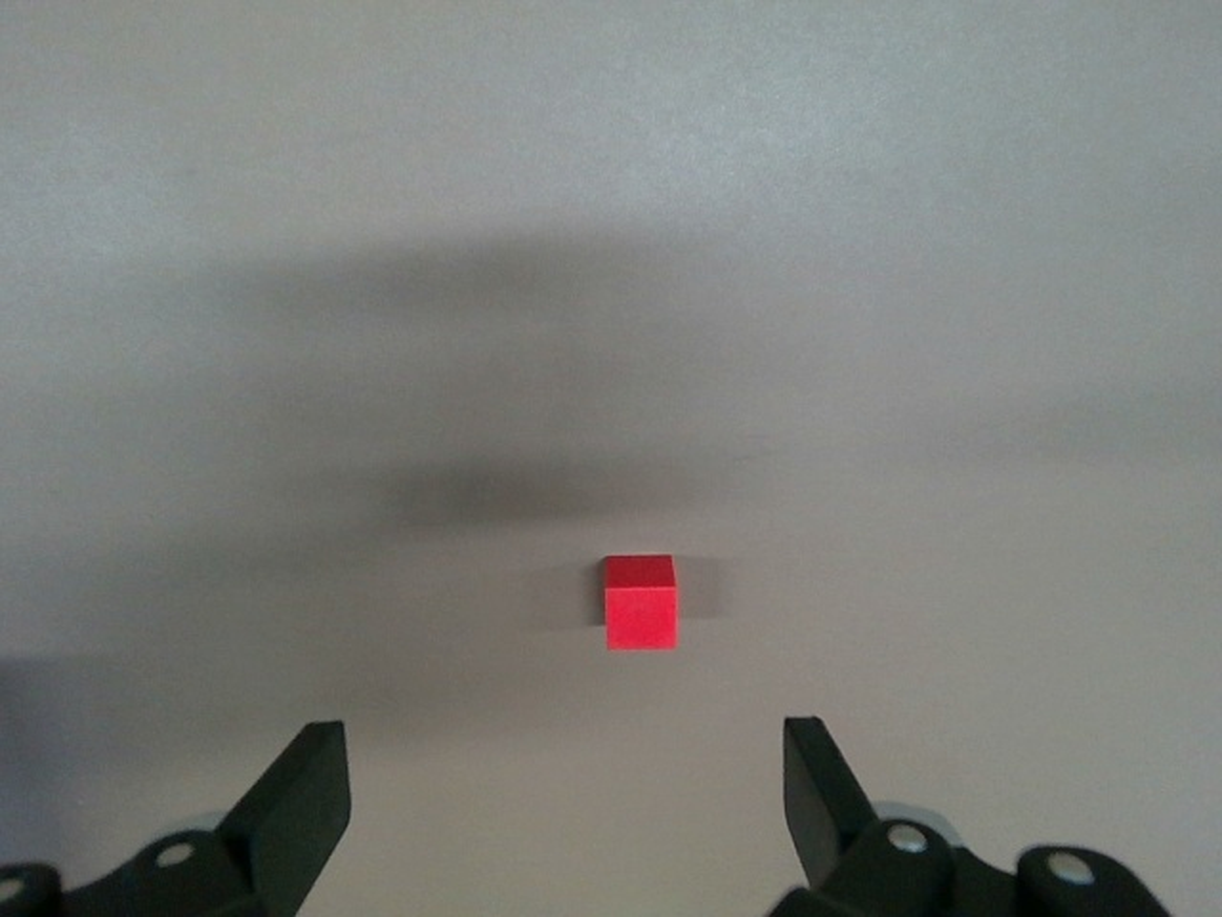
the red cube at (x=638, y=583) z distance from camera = 36.3 centimetres
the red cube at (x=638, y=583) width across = 3.4 centimetres
